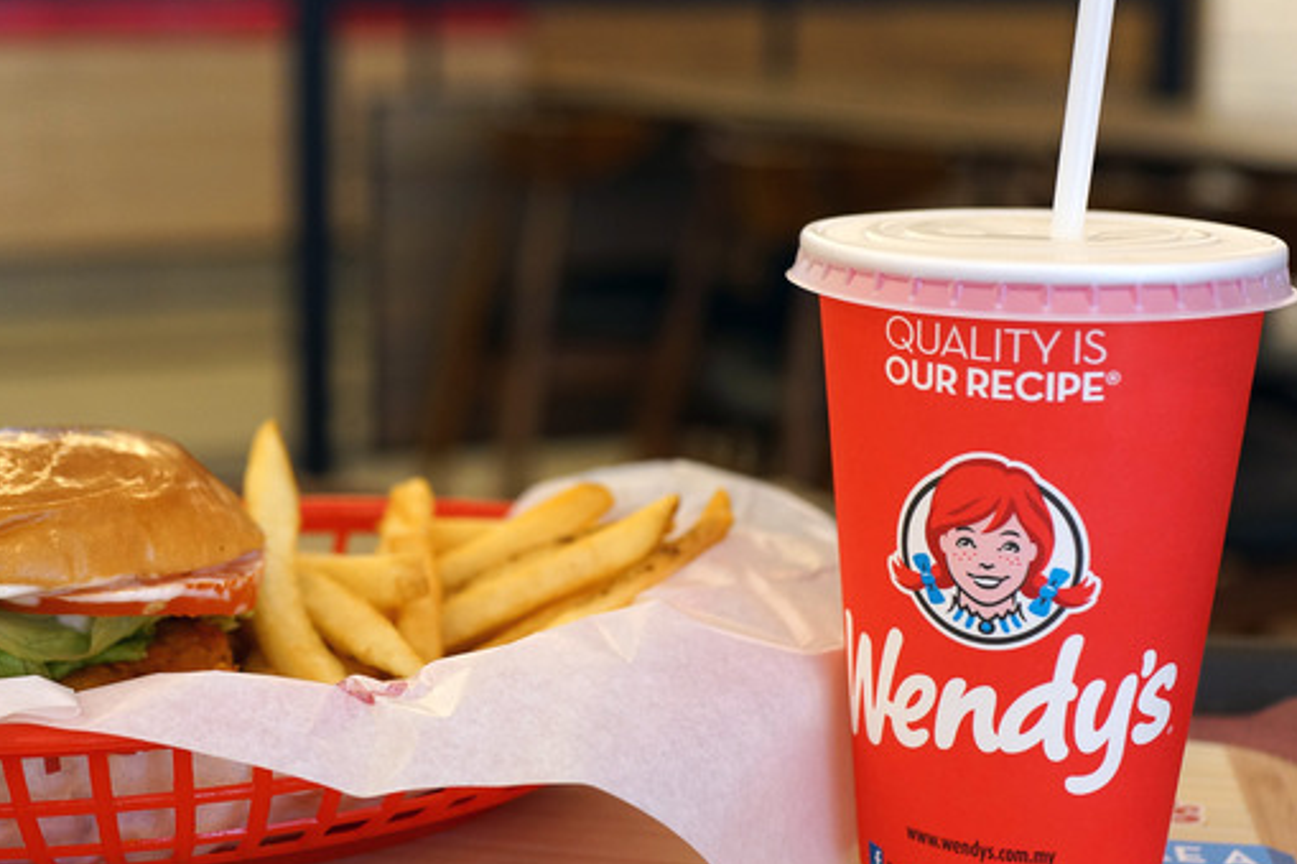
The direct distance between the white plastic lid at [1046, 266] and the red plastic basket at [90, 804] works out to 21cm.
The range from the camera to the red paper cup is 53cm.
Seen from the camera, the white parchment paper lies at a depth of 56cm.
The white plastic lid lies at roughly 51cm from the camera.
